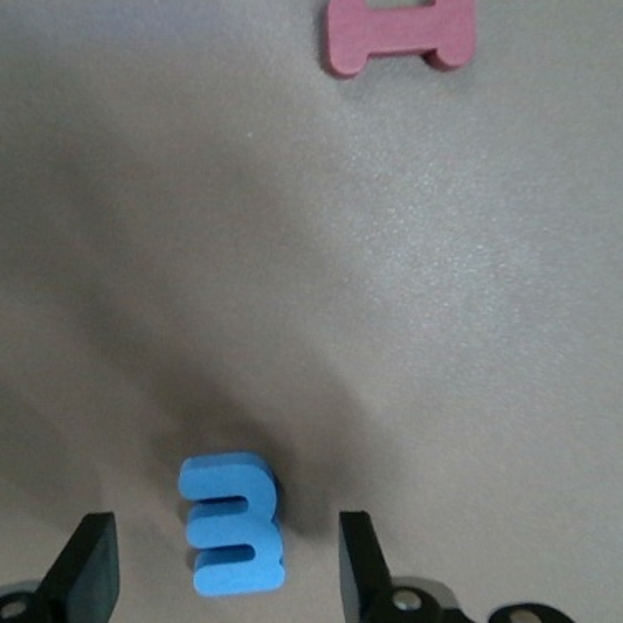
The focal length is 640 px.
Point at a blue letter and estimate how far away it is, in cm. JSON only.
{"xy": [230, 526], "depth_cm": 15.7}
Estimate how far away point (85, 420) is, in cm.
16.1
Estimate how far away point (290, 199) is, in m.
0.151
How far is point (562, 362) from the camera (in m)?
0.161
